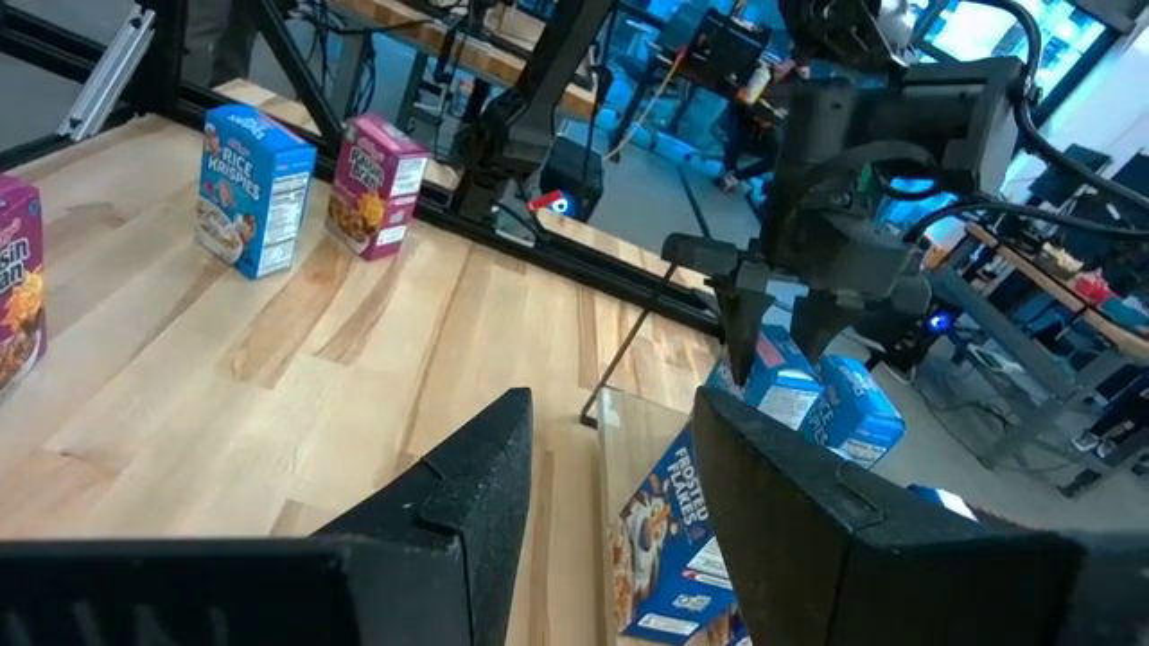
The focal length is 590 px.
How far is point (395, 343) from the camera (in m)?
0.51
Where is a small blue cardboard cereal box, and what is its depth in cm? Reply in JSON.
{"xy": [855, 424], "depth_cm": 40.9}
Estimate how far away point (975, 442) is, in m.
2.95
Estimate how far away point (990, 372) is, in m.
3.31
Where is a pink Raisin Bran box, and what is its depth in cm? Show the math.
Location: (381, 167)
Endpoints: (357, 251), (392, 127)
Size in the image = √((392 − 357)² + (251 − 127)²) = 129 px
Actual size ≈ 12.6 cm
Depth = focal length × actual size ÷ size in the image = 590 × 12.6 ÷ 129 = 57.6 cm
